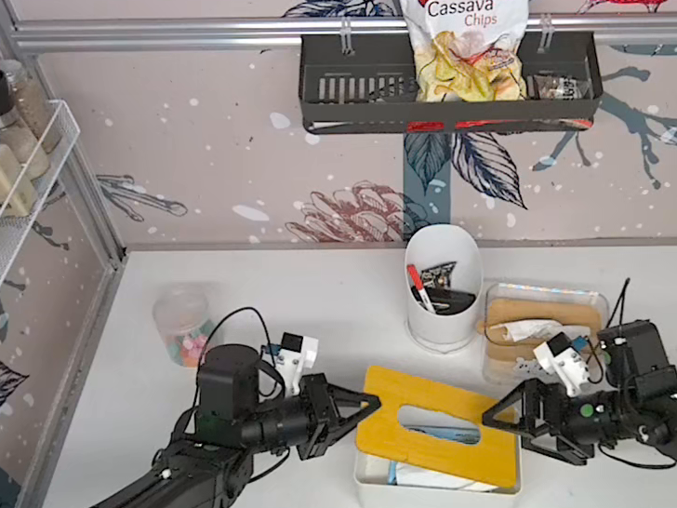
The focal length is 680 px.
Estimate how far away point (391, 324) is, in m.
1.122
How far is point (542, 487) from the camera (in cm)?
93.7
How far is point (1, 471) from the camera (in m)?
0.947
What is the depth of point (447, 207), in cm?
123.3
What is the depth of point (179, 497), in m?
0.585
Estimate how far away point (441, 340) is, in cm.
106.8
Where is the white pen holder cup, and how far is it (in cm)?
(443, 262), 105.1 cm
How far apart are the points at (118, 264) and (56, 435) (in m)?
0.350
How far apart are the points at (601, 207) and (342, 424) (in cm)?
71.1
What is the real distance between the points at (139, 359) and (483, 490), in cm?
58.9
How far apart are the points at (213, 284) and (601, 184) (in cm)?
70.9
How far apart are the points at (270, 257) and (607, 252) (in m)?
0.617
